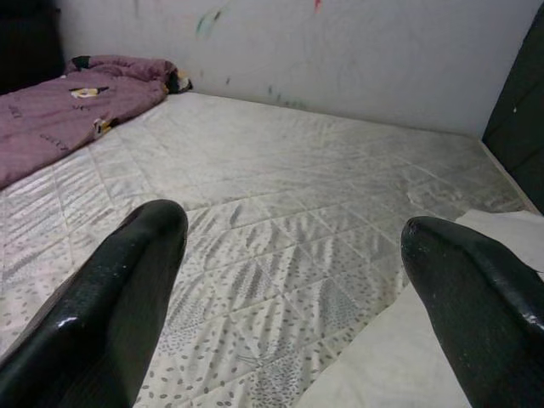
Prompt: camera distance: the purple blanket @ <59, 102> less than point <164, 275>? True or false?
Response: False.

Prompt: How far is it from the purple blanket @ <59, 102> over to point <503, 173> in m?
Response: Estimated: 1.450m.

Prompt: Camera distance of point <503, 173> in m?
Response: Point <503, 173> sits about 1.050m away.

Prompt: What's the distance from my viewpoint to point <336, 302> in m?
Response: 0.572m, roughly.

Prompt: Find the depth of point <482, 169>. Measure in m.
Response: I'd estimate 1.069m.

Prompt: Point <348, 153> further away than point <194, 252>? True or false?
Response: True.

Prompt: Tell me how far into the scene point <109, 177> sits, measured from the camera. Measure in m.
Response: Depth: 0.840m.

